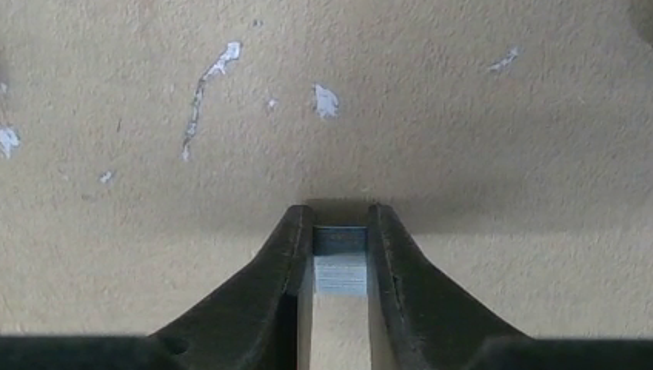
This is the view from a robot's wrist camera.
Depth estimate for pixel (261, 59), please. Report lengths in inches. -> 5.2 in
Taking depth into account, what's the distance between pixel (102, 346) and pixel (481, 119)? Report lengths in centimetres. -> 11.2 cm
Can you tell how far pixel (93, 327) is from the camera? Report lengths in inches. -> 7.0 in
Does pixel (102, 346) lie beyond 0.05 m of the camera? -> no
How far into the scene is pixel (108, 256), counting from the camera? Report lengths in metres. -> 0.164 m
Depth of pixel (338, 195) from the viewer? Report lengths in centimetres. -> 15.0 cm
